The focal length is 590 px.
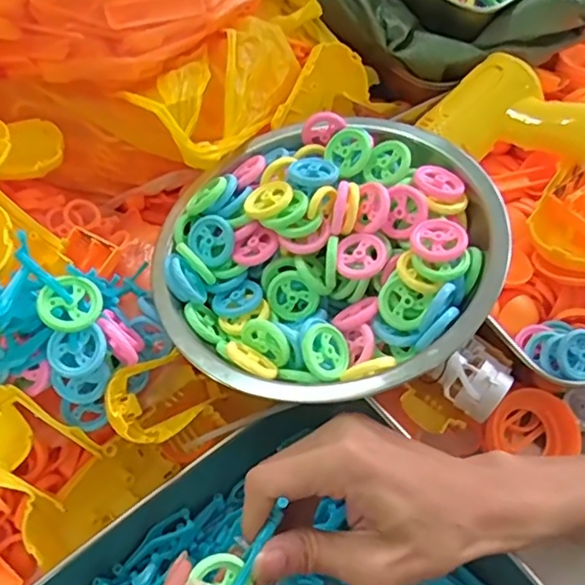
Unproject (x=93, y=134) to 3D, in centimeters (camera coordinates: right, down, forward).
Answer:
(-13.1, -10.4, 39.8)

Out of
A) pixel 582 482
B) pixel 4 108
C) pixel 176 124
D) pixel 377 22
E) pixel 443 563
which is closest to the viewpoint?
pixel 443 563

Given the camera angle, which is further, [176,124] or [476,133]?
[476,133]

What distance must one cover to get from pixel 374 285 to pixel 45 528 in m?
0.235

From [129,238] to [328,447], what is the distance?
218 millimetres

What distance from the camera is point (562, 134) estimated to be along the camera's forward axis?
39.9cm

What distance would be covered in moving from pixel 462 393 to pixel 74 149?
0.299 m

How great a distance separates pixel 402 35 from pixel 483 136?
100mm

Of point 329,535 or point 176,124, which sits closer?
point 329,535

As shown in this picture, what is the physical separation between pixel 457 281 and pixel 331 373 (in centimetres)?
8.3

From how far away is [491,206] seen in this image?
32.7 centimetres

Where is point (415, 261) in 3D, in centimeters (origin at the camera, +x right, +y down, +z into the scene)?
(6.6, -1.7, 31.5)

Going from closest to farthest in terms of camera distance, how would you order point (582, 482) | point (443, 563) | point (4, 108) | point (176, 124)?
point (443, 563) < point (582, 482) < point (176, 124) < point (4, 108)

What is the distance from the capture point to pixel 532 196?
43.1 cm

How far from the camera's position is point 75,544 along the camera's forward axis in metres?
0.341

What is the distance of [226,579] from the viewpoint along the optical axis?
0.246 m

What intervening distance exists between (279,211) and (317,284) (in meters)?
0.046

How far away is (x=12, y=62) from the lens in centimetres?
36.7

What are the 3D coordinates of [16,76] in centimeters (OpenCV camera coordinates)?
(-17.2, -13.4, 37.8)

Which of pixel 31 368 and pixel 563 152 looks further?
pixel 563 152

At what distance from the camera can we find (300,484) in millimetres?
253

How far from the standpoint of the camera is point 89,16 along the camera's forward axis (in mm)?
353

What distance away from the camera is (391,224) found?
1.109 ft
